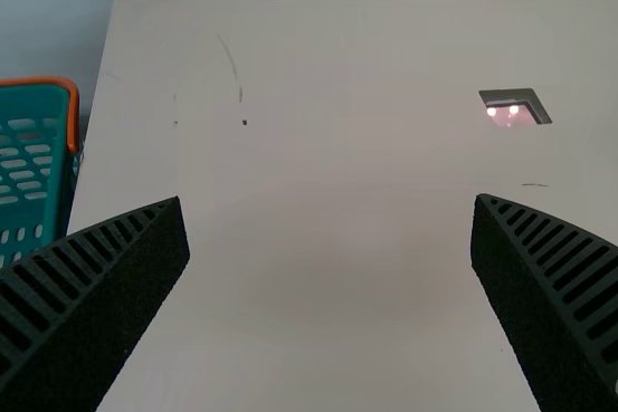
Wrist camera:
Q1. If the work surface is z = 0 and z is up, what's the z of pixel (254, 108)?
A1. Its height is 0.0cm.

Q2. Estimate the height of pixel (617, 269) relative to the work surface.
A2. It's 21.5cm up.

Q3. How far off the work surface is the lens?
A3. The camera is at 28.7cm.

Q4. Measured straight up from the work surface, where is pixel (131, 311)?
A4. Its height is 18.8cm.

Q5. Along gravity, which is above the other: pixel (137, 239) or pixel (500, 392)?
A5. Pixel (137, 239) is higher.

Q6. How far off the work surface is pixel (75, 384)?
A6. It's 20.0cm up.

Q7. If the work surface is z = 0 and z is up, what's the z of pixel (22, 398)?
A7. Its height is 21.1cm.

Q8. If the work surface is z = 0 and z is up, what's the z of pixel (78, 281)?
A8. Its height is 20.4cm.

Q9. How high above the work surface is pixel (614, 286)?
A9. Its height is 21.6cm.

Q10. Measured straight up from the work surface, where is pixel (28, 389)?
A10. Its height is 21.1cm.

